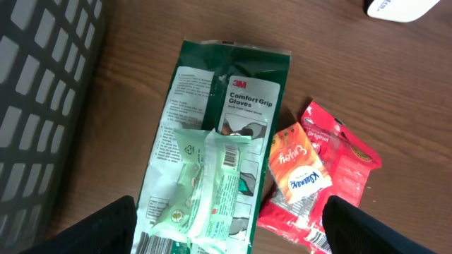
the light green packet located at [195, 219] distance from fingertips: 5.3 inches
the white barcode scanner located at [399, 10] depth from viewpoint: 13.1 inches
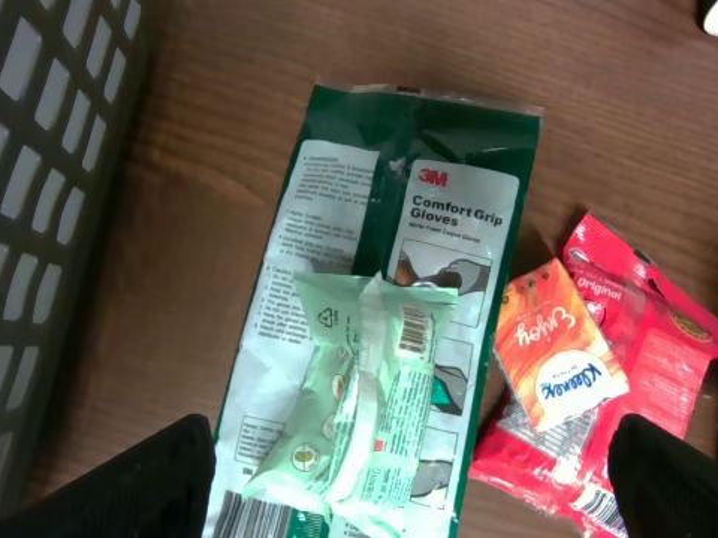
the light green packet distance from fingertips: 5.4 inches
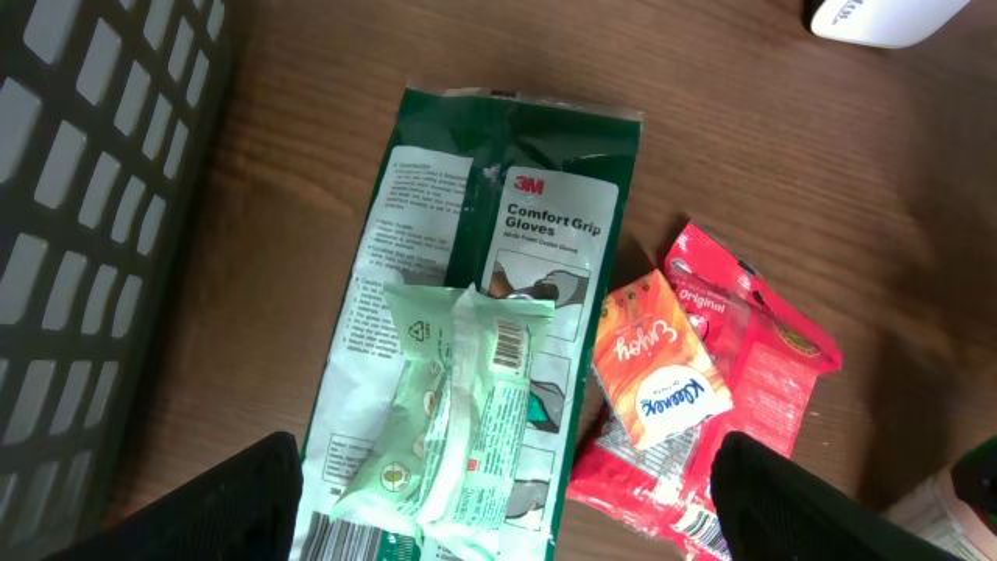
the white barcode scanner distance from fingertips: 16.0 inches
